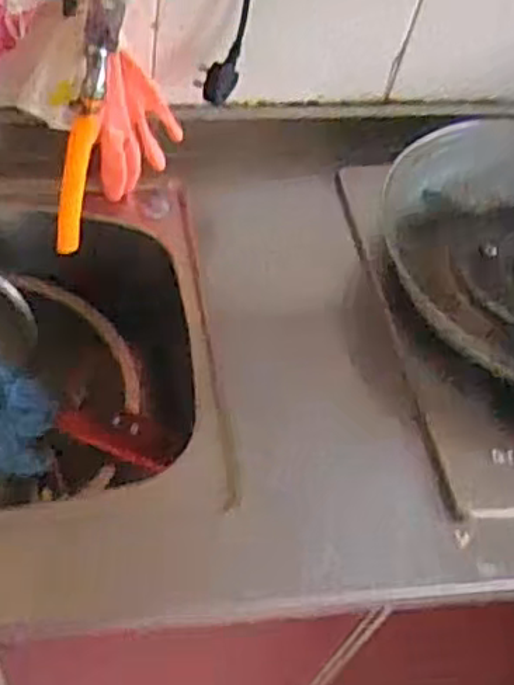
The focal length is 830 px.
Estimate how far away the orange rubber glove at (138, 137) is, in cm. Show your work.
Endpoints: (121, 48), (121, 200)
Real span ≈ 14.3 cm
Span in pixels = 200 - 48 = 152 px
Depth = focal length · real span / span in pixels = 830 · 14.3 / 152 = 78.1 cm
